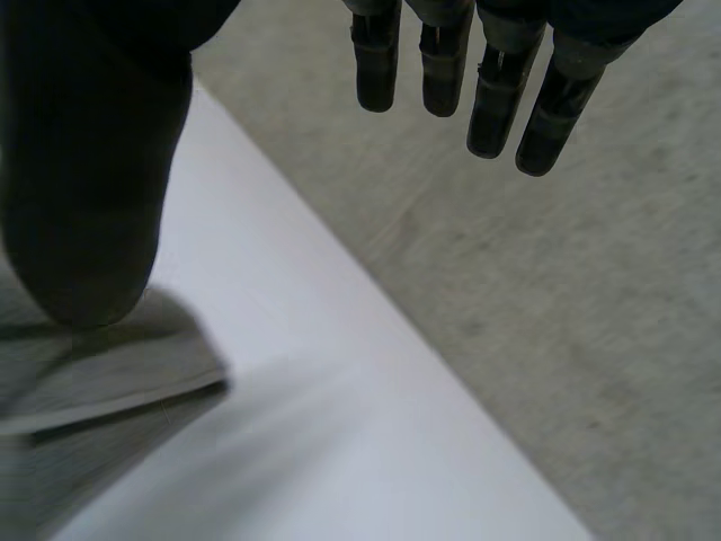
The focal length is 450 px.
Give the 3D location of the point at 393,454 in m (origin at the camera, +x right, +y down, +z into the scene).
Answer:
(0.036, 0.184, 0.434)

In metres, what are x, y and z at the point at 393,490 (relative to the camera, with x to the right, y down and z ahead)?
(0.033, 0.201, 0.396)

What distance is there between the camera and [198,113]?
2.511ft

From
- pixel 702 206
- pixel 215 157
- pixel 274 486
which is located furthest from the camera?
pixel 215 157

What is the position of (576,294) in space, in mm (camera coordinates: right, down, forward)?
(296, 38, 596)

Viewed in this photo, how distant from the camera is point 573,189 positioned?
0.591m

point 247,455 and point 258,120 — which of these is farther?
point 258,120

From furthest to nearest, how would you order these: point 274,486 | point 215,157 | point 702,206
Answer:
point 215,157
point 702,206
point 274,486

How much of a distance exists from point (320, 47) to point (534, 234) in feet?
1.558

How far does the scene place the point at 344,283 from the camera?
649mm

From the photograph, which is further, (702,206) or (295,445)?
(702,206)

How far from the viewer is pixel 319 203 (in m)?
0.776

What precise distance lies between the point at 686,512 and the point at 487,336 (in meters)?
0.317

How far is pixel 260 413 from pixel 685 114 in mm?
588

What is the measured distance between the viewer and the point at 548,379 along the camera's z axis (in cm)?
61.8

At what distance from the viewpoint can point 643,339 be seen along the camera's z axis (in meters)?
0.563

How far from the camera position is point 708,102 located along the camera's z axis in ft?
1.705

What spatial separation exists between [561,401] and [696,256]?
250 mm

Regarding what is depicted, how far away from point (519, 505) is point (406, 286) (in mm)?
334

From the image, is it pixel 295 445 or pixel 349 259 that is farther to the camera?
pixel 349 259

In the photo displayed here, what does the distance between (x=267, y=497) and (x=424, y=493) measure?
0.178 meters

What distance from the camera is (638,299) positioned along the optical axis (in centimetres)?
56.3

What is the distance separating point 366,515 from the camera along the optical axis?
0.353 metres
